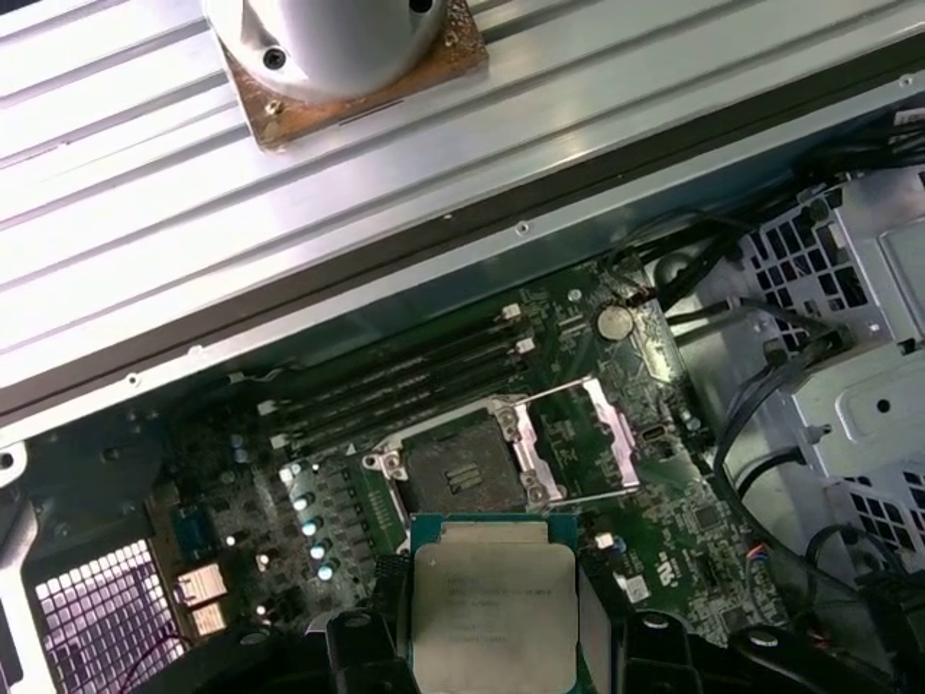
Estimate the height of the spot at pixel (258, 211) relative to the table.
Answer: Roughly 0.0 cm.
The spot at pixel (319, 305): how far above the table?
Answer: Roughly 16.7 cm.
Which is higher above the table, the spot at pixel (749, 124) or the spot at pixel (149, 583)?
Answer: The spot at pixel (749, 124).
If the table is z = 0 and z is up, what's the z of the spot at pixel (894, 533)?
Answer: Roughly 3.3 cm.
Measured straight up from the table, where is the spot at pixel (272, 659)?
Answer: Roughly 24.8 cm.
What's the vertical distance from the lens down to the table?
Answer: Roughly 35.1 cm.
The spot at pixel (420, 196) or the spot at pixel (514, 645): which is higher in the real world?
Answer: The spot at pixel (514, 645).
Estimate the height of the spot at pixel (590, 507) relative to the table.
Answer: Roughly 1.6 cm.
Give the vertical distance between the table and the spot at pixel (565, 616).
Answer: Roughly 19.8 cm.
